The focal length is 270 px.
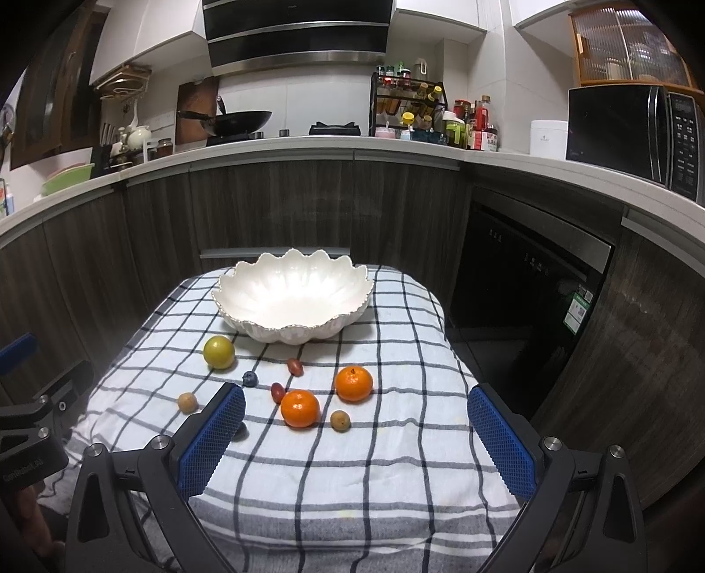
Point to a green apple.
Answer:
(218,351)

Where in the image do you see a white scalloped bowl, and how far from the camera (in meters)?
(293, 297), 0.537 meters

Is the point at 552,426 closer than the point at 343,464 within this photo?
No

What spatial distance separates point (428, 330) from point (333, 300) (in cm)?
19.2

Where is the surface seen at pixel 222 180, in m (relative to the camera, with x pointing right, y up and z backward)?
(-0.458, 0.422, -0.783)

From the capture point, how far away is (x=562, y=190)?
0.376 metres

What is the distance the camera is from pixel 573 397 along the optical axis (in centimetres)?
35.8

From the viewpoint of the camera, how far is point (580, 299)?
1.183ft

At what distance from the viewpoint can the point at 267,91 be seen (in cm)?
102.4

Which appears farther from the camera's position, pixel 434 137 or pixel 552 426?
pixel 434 137

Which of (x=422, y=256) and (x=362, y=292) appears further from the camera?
(x=422, y=256)

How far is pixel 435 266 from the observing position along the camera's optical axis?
38.58 inches

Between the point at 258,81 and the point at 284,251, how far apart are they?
999 mm

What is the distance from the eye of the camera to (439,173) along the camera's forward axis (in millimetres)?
800

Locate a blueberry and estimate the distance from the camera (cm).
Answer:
(250, 378), 33.1 cm

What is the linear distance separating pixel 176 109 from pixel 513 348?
1908mm

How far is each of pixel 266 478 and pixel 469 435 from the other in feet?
0.743

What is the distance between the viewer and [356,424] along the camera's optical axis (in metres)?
0.291

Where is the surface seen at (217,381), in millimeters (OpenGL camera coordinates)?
(-195, -108, -335)

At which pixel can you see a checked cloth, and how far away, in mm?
[353, 467], 241 mm

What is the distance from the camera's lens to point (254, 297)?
0.514m
